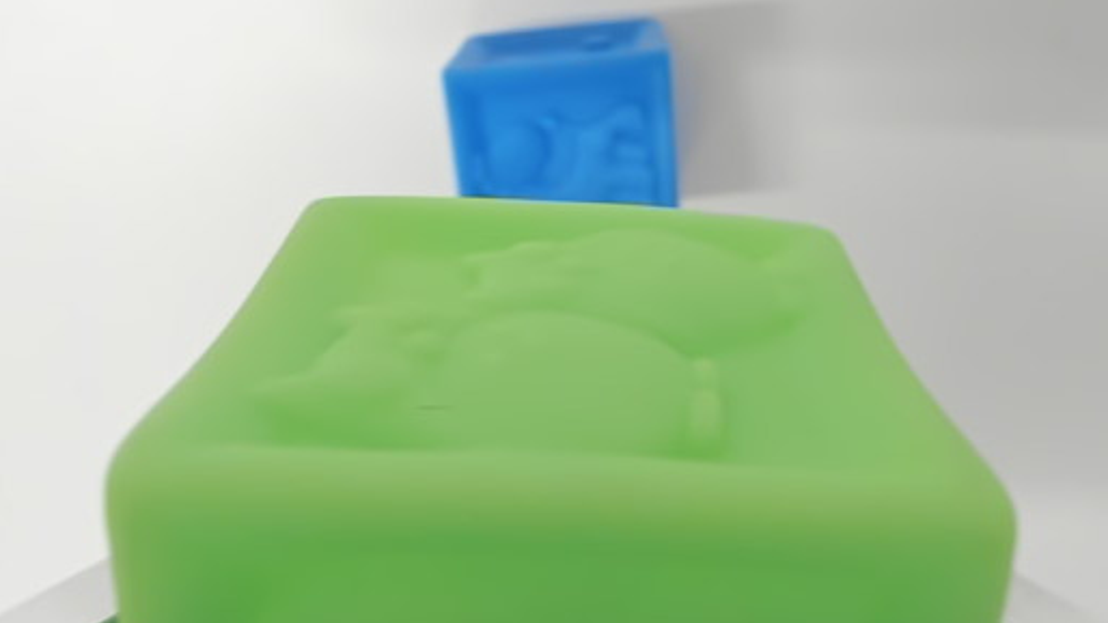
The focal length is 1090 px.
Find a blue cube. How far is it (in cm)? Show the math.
Position in the image: (561, 117)
Edges: (451, 125), (671, 111)
Apparent span = √((671 − 451)² + (125 − 111)²) = 220 px
Physical span ≈ 5.2 cm
Depth = focal length × physical span ÷ apparent span = 1090 × 5.2 ÷ 220 = 25.8 cm
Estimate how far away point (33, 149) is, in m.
0.316
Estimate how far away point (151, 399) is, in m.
0.337
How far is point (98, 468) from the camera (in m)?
0.344
